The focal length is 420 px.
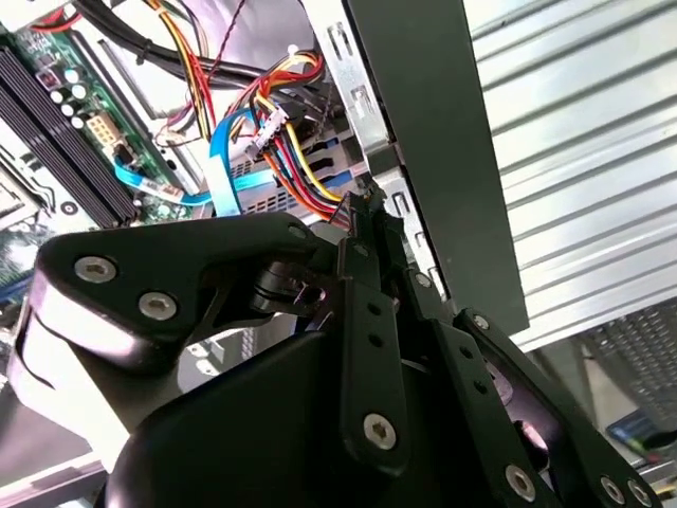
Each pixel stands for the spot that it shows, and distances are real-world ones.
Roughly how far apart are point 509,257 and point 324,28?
0.131 metres

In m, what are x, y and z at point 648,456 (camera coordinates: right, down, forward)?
(0.687, 0.450, 0.912)

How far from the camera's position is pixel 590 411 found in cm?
79.0

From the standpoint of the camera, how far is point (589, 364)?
707 millimetres

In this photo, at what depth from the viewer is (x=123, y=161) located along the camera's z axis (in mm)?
286

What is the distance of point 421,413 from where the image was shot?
0.081 metres

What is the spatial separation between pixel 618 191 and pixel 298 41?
327mm

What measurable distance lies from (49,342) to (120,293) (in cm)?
1.4

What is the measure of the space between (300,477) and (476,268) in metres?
0.162

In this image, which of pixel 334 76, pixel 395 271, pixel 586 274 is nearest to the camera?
pixel 395 271

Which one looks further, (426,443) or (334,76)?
(334,76)

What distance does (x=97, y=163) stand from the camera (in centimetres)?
29.9

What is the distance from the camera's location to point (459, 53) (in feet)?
0.477

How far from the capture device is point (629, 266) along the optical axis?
0.452 metres

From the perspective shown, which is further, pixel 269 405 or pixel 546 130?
pixel 546 130

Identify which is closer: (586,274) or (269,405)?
(269,405)

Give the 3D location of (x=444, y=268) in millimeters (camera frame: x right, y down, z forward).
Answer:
(51, 8, 199)

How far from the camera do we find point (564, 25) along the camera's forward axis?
308 millimetres

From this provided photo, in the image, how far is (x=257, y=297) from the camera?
4.29 inches

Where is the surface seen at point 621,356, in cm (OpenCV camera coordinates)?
(46.3, 16.9, 67.4)

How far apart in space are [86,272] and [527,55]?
347mm

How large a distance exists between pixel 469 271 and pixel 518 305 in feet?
0.133

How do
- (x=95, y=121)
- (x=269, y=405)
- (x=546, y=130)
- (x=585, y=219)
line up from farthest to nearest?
1. (x=585, y=219)
2. (x=546, y=130)
3. (x=95, y=121)
4. (x=269, y=405)
